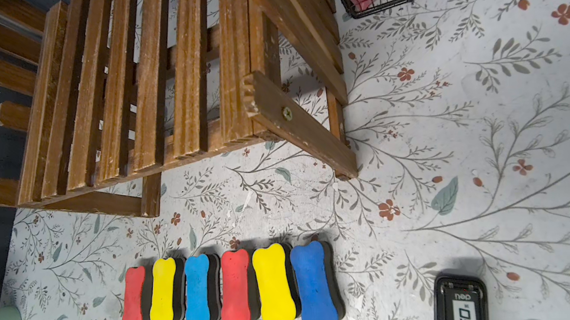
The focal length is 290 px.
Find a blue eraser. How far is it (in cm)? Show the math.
Position in the image: (322, 305)
Edge pixels: (298, 289), (335, 280)
Span in pixels = √((335 - 298)² + (289 - 280)²) = 38 px
True span ≈ 3.6 cm
Depth = focal length × true span / span in pixels = 290 × 3.6 / 38 = 27.5 cm
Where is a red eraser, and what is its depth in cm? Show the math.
Position in the image: (241, 299)
Edge pixels: (222, 287), (257, 287)
Span in pixels = 257 - 222 = 35 px
True span ≈ 3.9 cm
Depth = focal length × true span / span in pixels = 290 × 3.9 / 35 = 32.3 cm
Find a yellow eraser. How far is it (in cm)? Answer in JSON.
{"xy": [279, 310], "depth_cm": 28.4}
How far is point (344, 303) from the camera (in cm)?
27.7
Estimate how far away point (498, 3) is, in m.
0.268
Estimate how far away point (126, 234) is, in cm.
43.5
